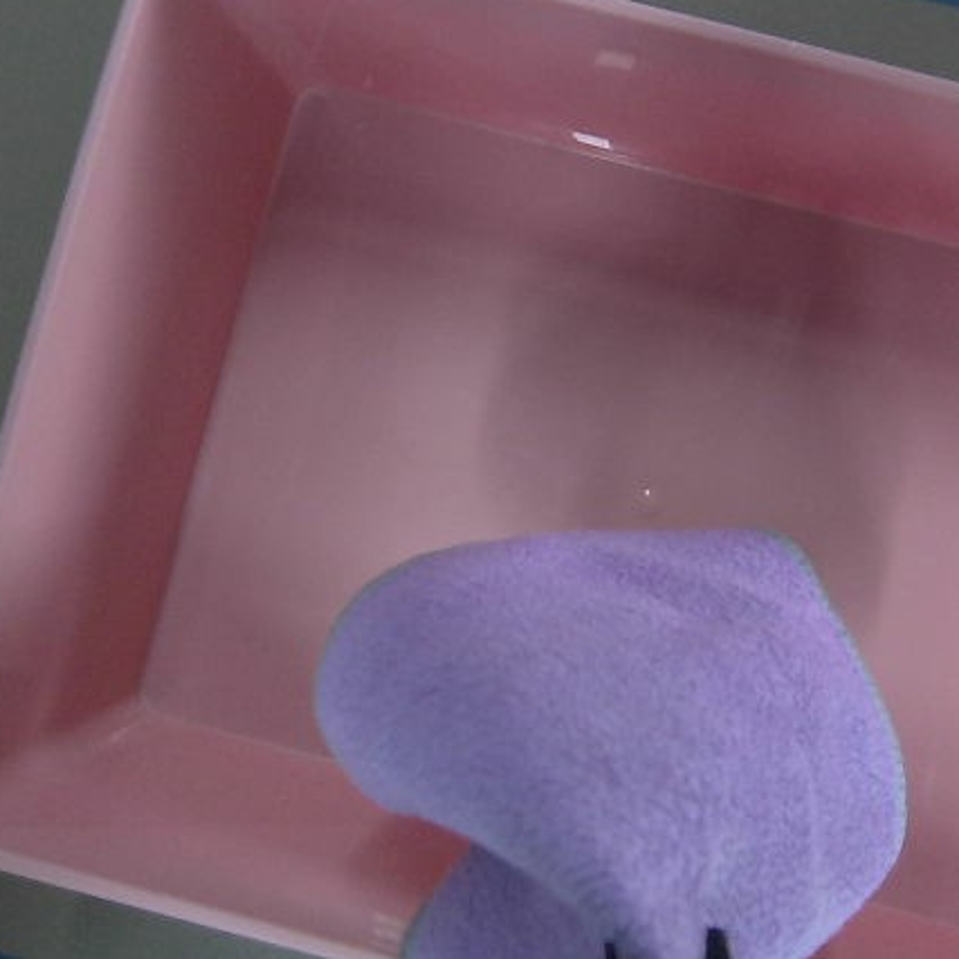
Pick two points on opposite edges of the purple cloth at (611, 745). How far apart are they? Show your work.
Real size ≈ 12.6 cm
Opposite edges: (331, 745), (897, 745)
Size in the image = 897 − 331 = 566 px
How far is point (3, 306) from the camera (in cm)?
35.9
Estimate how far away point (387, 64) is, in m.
0.331
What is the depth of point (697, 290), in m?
0.351
